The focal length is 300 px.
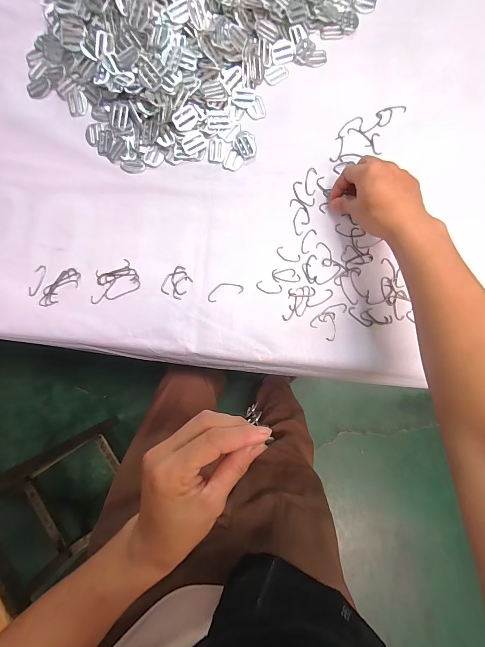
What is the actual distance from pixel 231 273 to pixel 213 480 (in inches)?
9.40

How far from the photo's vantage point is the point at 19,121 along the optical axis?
398 millimetres

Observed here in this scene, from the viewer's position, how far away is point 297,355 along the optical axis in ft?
1.20

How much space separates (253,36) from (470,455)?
53.3 cm

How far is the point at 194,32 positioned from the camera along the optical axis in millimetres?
382

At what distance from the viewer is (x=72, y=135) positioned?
398 mm

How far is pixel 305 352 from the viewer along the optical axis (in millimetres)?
366

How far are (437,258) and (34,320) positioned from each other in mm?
449

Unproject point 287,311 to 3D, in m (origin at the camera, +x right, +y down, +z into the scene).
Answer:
(0.056, -0.015, 0.371)

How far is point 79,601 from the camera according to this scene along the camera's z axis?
218 mm

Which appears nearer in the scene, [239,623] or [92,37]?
[239,623]

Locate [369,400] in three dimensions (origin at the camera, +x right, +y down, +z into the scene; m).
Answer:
(0.475, 0.288, 1.121)

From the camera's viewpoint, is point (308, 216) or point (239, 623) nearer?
point (239, 623)

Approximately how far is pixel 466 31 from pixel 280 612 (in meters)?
0.74

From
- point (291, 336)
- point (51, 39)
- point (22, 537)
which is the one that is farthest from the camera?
point (22, 537)

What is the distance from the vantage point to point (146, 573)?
21.3cm

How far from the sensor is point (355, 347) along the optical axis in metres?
0.37

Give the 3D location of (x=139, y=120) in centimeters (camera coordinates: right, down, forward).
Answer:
(-13.4, -26.4, 38.9)

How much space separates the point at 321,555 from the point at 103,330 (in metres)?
0.43

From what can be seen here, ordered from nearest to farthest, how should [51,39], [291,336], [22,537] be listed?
[291,336], [51,39], [22,537]

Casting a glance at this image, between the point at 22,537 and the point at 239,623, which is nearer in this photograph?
the point at 239,623

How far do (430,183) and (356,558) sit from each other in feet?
4.06

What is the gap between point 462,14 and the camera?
1.356 ft
